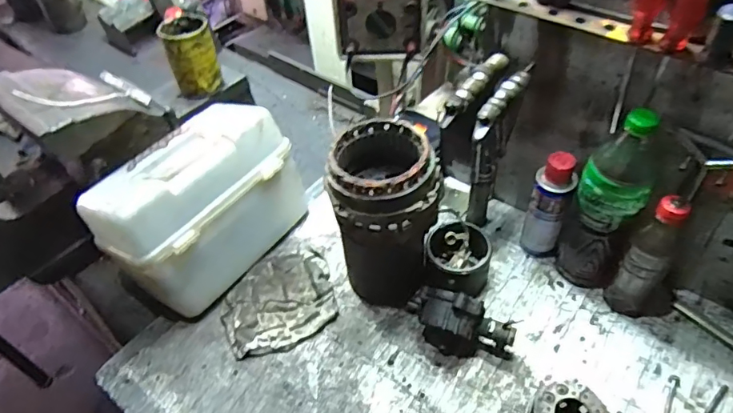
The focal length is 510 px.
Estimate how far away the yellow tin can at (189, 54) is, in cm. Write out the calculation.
Endpoints: (178, 16), (209, 95)
Physical size: about 14.1 cm
Size in pixels = sqrt((209 - 178)^2 + (95 - 16)^2) = 85 px
Depth = focal length * physical size / size in pixels = 510 * 14.1 / 85 = 84.6 cm
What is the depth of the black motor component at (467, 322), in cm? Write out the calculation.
Endpoints: (404, 308), (515, 328)
Physical size: about 14.2 cm
Size in pixels = sqrt((515 - 404)^2 + (328 - 308)^2) = 113 px
Depth = focal length * physical size / size in pixels = 510 * 14.2 / 113 = 64.1 cm
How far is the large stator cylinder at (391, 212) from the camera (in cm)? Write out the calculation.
Endpoints: (356, 123), (403, 306)
Physical size: about 24.7 cm
Size in pixels = sqrt((403 - 356)^2 + (306 - 123)^2) = 189 px
Depth = focal length * physical size / size in pixels = 510 * 24.7 / 189 = 66.7 cm
